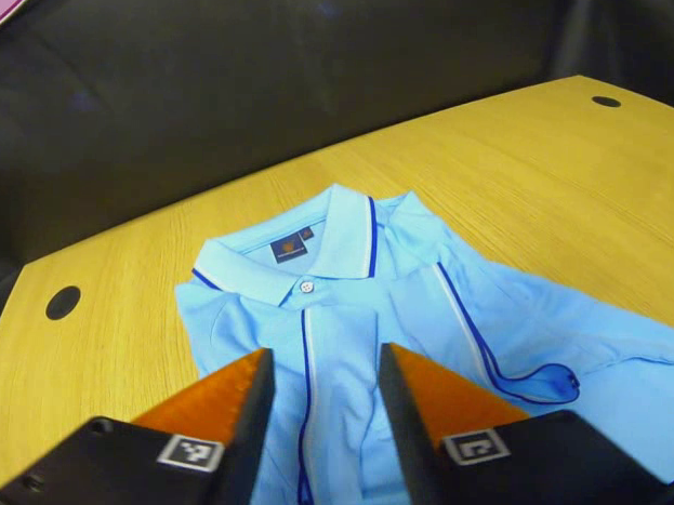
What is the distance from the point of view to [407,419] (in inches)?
3.92

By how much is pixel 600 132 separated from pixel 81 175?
661 millimetres

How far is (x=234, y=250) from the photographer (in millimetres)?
290

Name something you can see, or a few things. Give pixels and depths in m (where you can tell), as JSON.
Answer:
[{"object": "light blue polo shirt", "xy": [342, 324]}, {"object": "wooden table", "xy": [603, 185], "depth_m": 0.272}]

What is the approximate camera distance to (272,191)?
367 mm

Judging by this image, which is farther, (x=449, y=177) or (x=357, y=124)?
(x=357, y=124)

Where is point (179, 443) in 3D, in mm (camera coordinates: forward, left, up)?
(69, 39, -57)

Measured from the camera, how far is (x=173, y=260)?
1.007 feet

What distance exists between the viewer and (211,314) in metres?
0.241

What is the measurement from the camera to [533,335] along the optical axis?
7.23 inches

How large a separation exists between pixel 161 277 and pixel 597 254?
1.244 feet

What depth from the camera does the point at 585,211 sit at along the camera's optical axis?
10.10 inches

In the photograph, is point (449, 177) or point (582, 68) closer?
point (449, 177)

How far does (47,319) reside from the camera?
0.878ft

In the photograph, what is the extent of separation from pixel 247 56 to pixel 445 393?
0.368 m

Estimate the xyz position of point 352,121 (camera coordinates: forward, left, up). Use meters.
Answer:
(0.402, -0.020, 0.184)

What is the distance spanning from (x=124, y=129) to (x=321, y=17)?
25.7 cm
